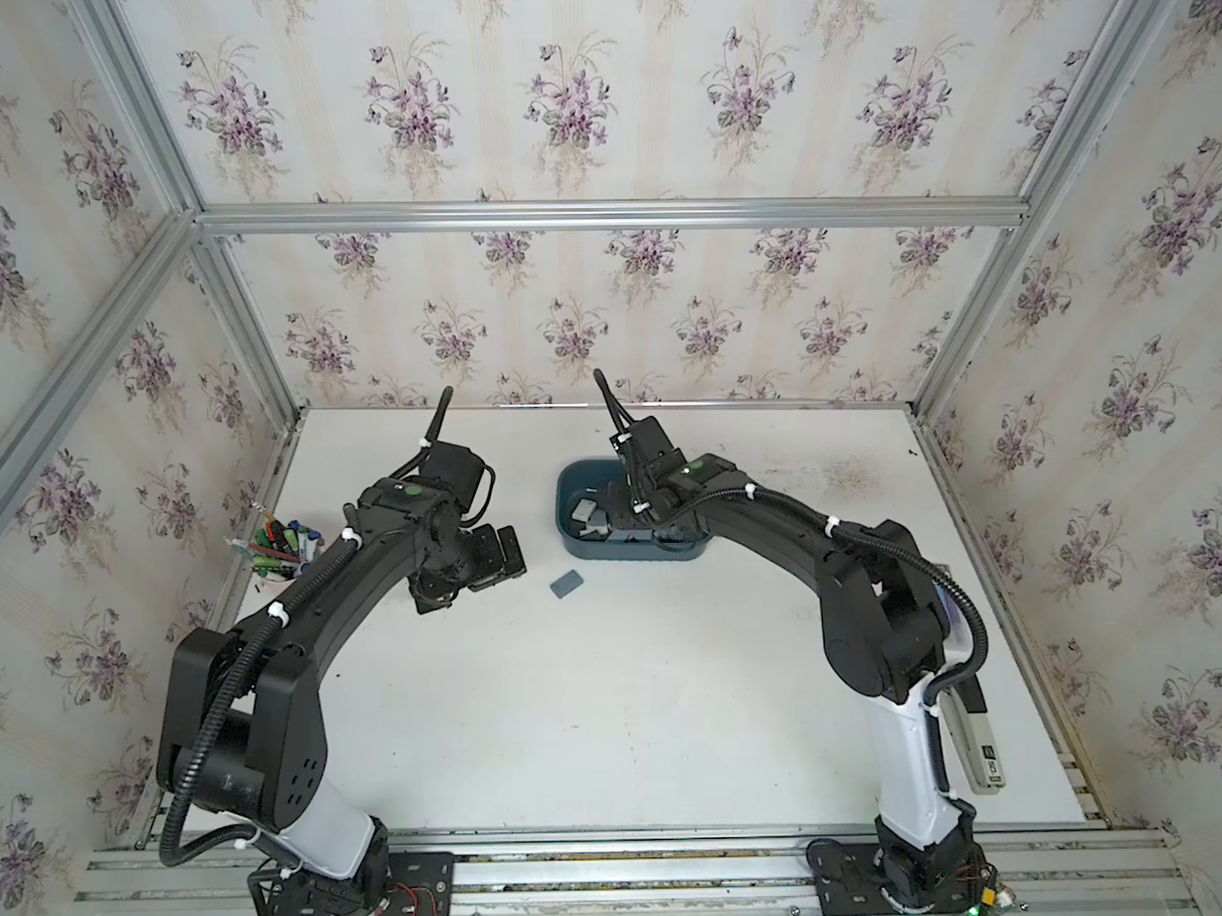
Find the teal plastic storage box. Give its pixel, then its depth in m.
(583, 533), 1.028 m
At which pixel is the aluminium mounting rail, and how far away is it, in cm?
(640, 883), 75.4 cm
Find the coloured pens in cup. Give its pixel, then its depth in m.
(273, 551), 0.887 m
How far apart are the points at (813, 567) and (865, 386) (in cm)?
77.9
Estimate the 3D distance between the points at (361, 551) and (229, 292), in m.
0.68
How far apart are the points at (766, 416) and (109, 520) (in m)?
1.01
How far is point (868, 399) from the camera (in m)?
1.27
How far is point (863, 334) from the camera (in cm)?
116.0
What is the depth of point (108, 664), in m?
0.80
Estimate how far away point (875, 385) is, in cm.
124.3
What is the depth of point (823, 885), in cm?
73.9
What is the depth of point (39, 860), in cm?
69.5
